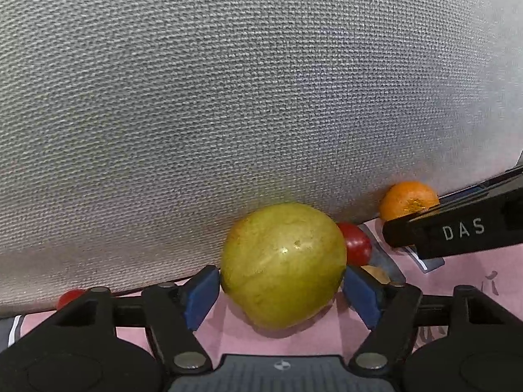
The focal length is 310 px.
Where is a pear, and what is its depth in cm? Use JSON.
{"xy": [283, 264], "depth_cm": 14.2}
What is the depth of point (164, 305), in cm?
8.7
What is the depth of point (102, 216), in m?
0.140
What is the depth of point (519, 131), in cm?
25.4
